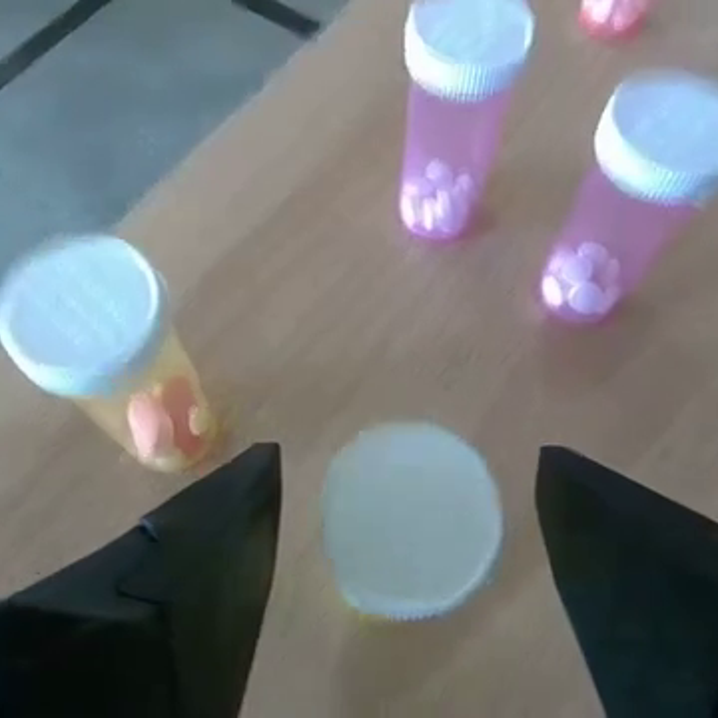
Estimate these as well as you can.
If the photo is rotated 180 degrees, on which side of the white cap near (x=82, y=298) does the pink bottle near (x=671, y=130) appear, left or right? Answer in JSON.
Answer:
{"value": "left"}
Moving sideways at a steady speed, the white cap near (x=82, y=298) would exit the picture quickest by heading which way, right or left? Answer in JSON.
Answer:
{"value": "left"}
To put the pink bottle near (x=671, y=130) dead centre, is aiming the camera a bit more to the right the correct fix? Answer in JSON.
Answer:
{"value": "yes"}
